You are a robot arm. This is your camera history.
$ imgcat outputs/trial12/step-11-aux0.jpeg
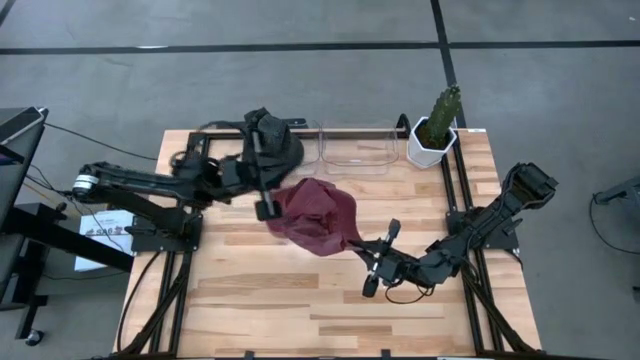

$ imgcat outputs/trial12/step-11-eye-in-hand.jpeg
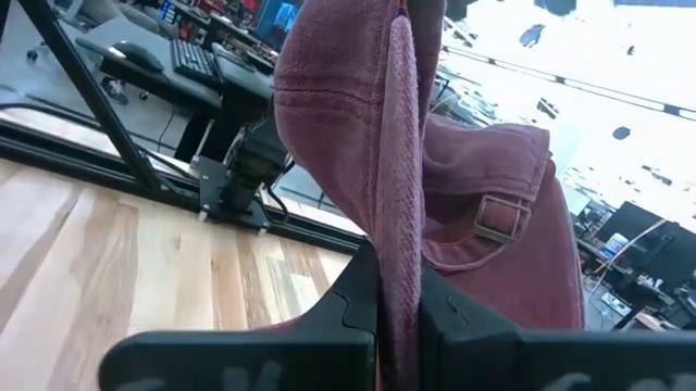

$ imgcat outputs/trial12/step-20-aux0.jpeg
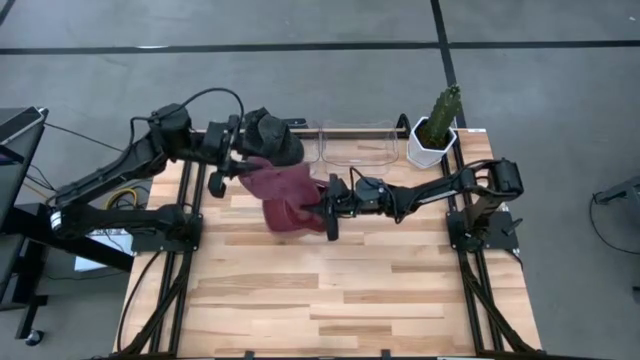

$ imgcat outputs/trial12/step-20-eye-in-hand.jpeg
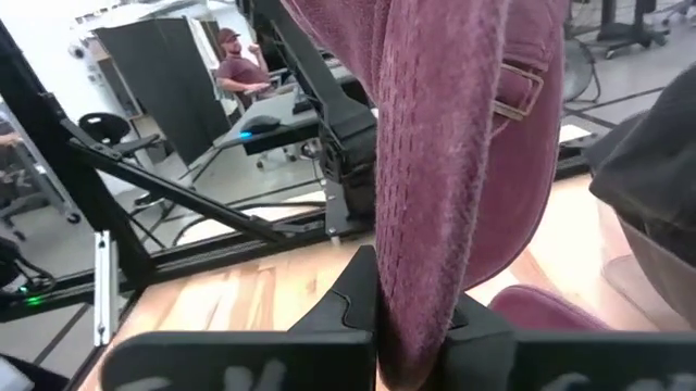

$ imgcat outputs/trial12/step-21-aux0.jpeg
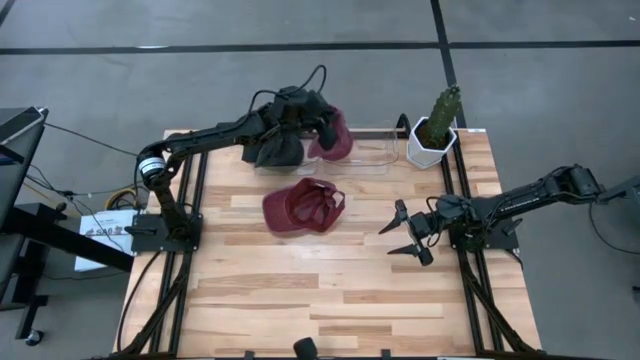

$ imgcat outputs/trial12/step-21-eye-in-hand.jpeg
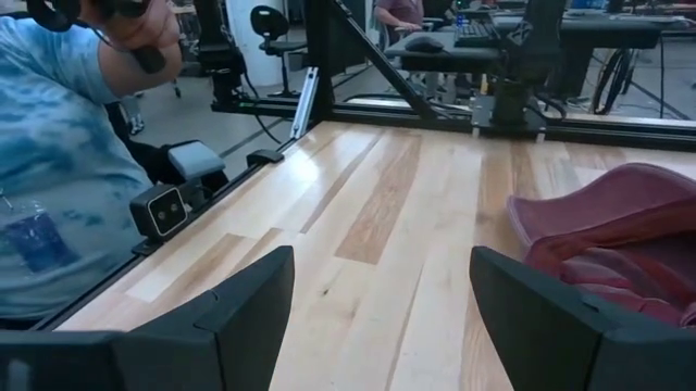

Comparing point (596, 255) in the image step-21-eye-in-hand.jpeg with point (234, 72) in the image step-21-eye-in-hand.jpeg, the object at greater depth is point (234, 72) in the image step-21-eye-in-hand.jpeg.
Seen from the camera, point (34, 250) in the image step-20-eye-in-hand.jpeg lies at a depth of 123 inches.
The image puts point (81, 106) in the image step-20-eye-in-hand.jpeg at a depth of 136 inches.
